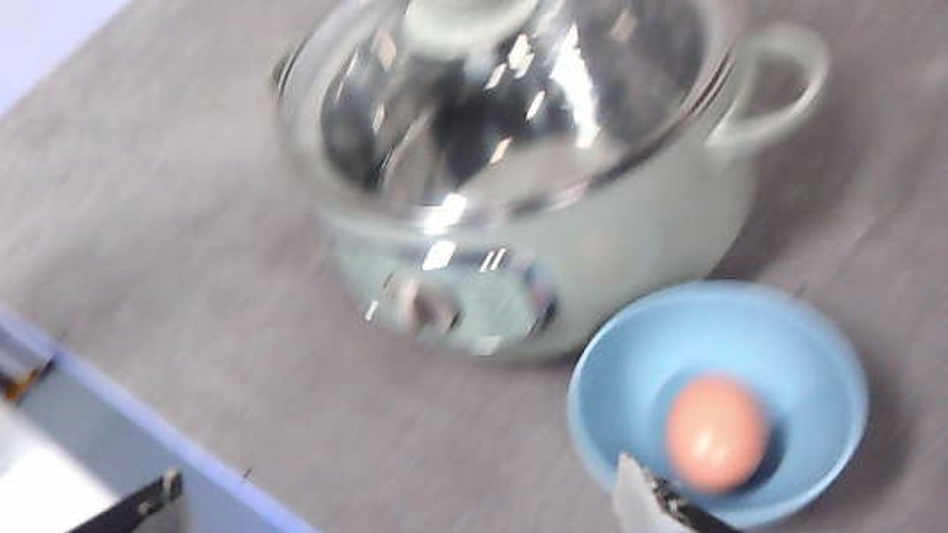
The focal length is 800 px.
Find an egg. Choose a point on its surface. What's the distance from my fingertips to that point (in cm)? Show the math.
Where the fingertips would meet: at (409, 493), depth ≈ 13.4 cm
Egg: at (716, 430), depth ≈ 36.2 cm
Forward = object depth − fingertip depth = 36.2 − 13.4 = 22.8 cm
Right of the fingertips ≈ 13.8 cm
Down from the fingertips ≈ 1.6 cm
Straight-line distance = √(forward² + right² + down²) = √(22.8² + 13.8² + 1.6²) = 26.7 cm
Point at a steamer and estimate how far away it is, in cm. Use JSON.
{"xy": [538, 128], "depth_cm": 50.1}
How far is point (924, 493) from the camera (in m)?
0.36
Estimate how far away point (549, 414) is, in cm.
43.9
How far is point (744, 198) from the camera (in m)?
0.41
